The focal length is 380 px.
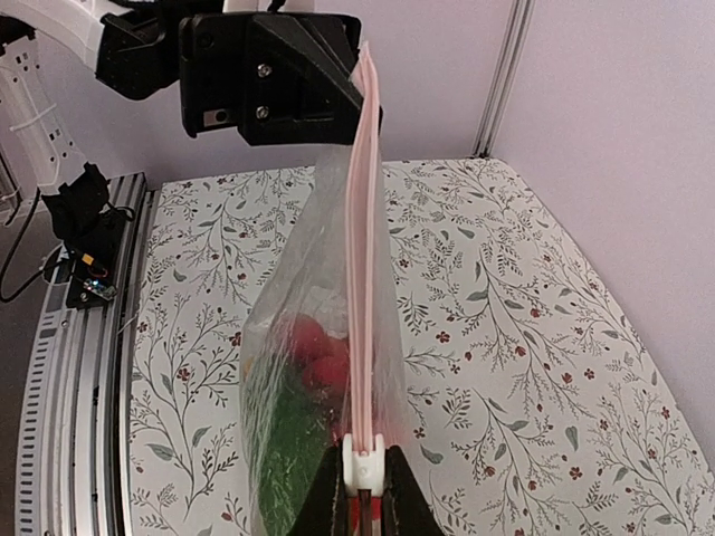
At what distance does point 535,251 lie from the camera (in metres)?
0.584

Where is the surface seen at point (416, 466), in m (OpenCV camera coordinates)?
(0.057, 0.202, 0.346)

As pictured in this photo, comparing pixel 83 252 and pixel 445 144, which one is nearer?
pixel 83 252

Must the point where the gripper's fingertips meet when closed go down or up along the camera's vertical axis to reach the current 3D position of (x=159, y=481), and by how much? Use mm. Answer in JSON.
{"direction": "down", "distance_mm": 164}

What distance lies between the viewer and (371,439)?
0.269 feet

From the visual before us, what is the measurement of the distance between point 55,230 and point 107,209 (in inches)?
6.61

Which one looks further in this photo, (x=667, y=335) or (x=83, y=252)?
(x=667, y=335)

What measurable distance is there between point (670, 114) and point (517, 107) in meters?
0.356

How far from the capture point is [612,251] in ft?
1.744

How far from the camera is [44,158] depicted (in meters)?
0.326

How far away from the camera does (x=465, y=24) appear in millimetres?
599

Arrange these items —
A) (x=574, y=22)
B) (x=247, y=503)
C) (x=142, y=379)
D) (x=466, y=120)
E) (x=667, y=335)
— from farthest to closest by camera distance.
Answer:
(x=466, y=120), (x=574, y=22), (x=667, y=335), (x=142, y=379), (x=247, y=503)

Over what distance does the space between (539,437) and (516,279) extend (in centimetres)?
24.1

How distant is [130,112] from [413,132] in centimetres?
55.9

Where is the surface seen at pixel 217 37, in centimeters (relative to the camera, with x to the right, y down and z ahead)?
(-6.3, -10.2, 14.1)

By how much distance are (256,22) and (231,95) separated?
0.042 m

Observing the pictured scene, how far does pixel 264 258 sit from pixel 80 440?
13.34 inches

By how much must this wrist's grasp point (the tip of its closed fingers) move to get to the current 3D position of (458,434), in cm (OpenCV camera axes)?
(10.5, 12.9, 27.9)

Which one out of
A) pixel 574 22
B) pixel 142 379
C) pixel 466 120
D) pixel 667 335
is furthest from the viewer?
pixel 466 120

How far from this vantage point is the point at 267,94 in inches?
6.29

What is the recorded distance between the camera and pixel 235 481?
31.7 centimetres

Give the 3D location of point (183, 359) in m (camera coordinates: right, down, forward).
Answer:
(-0.204, 0.108, 0.401)

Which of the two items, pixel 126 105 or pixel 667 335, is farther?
pixel 126 105

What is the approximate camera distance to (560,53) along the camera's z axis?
54.4 centimetres

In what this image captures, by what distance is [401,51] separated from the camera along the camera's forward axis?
2.028ft

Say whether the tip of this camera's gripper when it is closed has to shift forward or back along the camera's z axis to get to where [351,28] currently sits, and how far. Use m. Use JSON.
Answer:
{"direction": "forward", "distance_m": 0.093}

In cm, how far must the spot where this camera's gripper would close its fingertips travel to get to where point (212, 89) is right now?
16.9
